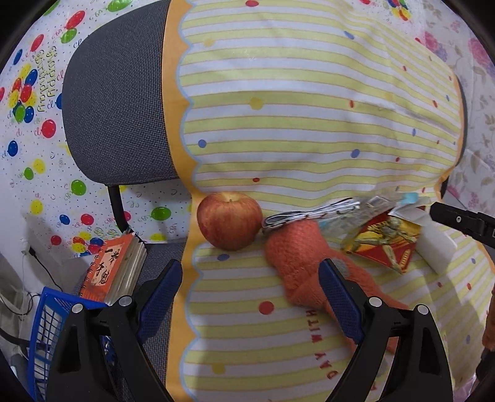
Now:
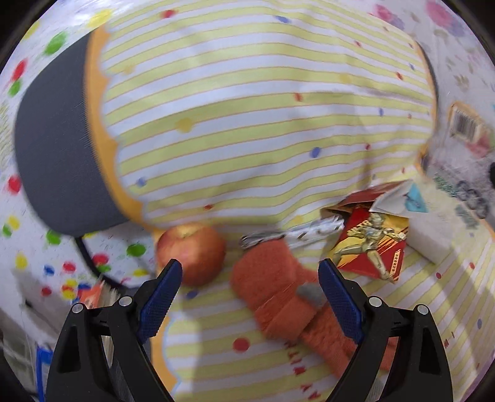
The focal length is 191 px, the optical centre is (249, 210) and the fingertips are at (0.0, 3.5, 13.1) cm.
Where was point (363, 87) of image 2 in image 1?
[403, 108]
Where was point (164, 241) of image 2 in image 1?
[209, 202]
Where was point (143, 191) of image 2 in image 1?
[201, 152]
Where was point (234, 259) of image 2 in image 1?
[270, 231]
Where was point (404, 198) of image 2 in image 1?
[420, 210]
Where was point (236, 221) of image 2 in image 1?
[277, 198]
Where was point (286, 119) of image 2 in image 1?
[339, 119]
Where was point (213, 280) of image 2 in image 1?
[248, 246]
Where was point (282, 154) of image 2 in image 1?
[330, 148]
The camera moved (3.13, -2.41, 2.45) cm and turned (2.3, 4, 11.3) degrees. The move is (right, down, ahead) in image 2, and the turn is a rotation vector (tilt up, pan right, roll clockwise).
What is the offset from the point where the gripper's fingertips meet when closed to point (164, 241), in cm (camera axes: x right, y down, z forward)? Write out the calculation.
Match in image 1: (209, 202)
Lens distortion: too large to triangulate
Depth ≈ 19.1 cm
Right of the camera ≈ -9.2 cm
Down from the camera ≈ 3.4 cm
Offset = (right, down, depth) − fingertips = (-9.2, 3.4, 19.1) − (0.0, 3.5, 13.1) = (-9.2, -0.1, 6.0) cm
Is that point where the fingertips would close? no
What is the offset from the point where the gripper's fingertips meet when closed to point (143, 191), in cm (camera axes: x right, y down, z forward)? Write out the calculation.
Match in image 1: (201, 152)
Lens distortion: too large to triangulate
Depth ≈ 17.5 cm
Right of the camera ≈ -10.9 cm
Down from the camera ≈ -1.9 cm
Offset = (right, down, depth) − fingertips = (-10.9, -1.9, 17.5) − (0.0, 3.5, 13.1) = (-10.9, -5.4, 4.4) cm
Is that point where the fingertips would close? no
